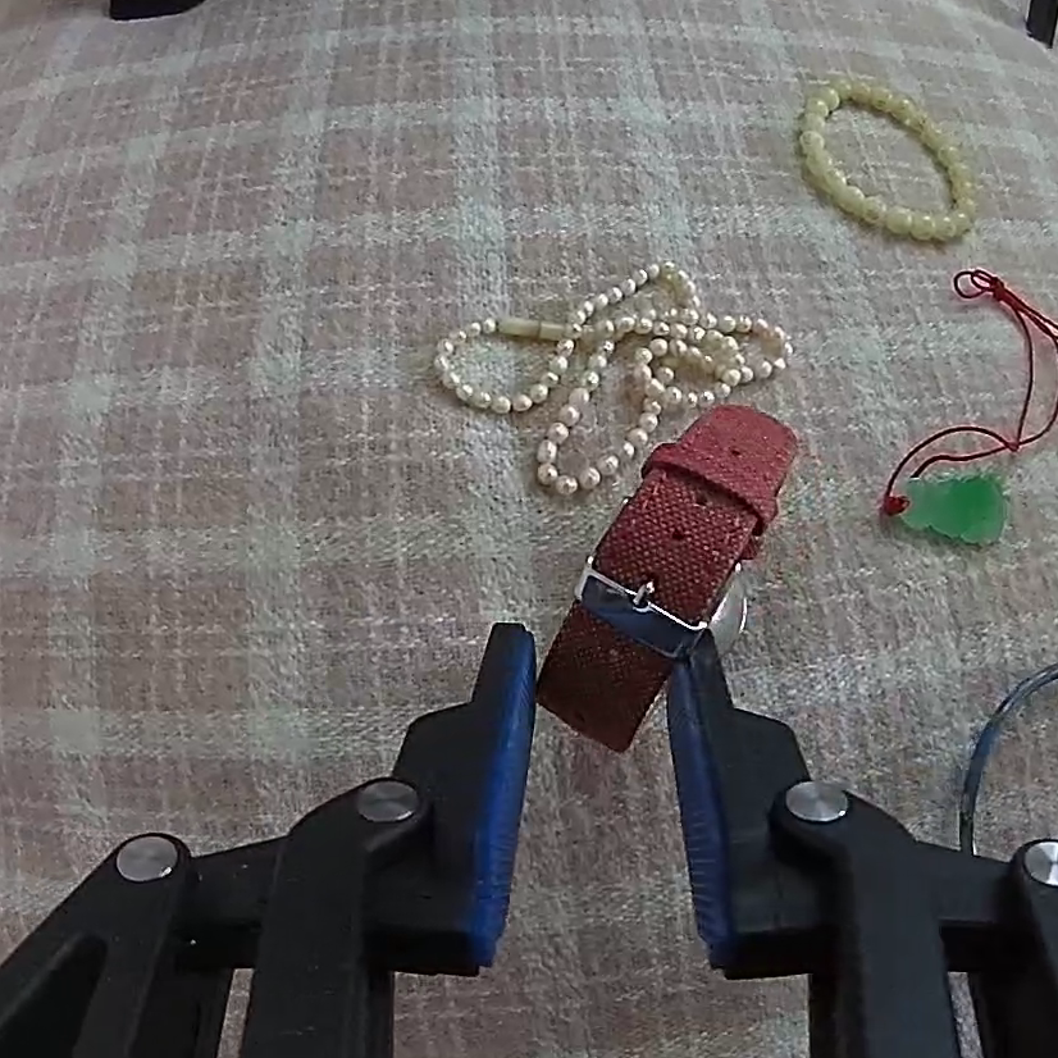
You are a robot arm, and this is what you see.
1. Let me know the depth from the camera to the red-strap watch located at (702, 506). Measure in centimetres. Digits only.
11.6
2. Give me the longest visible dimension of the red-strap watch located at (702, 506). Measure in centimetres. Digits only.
6.0
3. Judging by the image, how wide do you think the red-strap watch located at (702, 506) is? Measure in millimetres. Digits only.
19
